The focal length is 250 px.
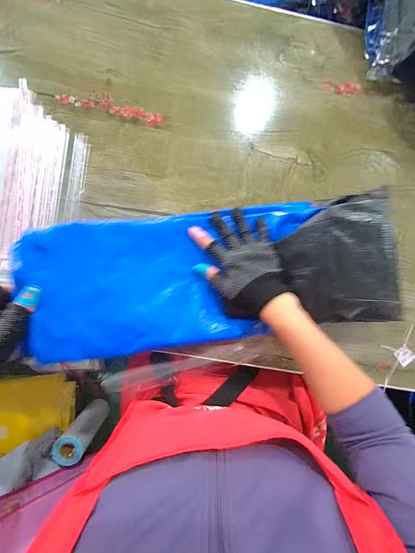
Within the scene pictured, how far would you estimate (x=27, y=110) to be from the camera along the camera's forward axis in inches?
15.30

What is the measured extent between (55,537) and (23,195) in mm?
417

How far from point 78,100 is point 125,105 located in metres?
0.075

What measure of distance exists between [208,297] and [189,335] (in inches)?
2.58

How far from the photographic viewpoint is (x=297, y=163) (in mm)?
414

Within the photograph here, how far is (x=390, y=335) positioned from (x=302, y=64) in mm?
481

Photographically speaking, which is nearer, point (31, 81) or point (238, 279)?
point (238, 279)

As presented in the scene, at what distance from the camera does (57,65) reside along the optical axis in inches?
15.67

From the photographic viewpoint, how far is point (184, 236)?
0.386m

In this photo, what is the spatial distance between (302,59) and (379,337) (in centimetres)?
48.6

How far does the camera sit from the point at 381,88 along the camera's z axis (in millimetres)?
414

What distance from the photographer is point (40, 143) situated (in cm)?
39.2

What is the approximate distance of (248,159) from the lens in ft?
1.346

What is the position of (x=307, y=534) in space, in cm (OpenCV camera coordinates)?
(6.3, 16.2, 15.6)

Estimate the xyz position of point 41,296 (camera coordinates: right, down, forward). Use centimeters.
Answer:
(-22.3, 2.6, 33.4)

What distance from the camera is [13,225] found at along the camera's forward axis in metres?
0.385

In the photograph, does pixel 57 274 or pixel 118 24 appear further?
pixel 118 24

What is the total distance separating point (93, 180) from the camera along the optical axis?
0.395 m

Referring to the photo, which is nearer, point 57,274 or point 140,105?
point 57,274

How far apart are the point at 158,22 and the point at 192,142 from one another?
0.210 metres

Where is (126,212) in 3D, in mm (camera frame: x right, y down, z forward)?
(-130, -103, 398)
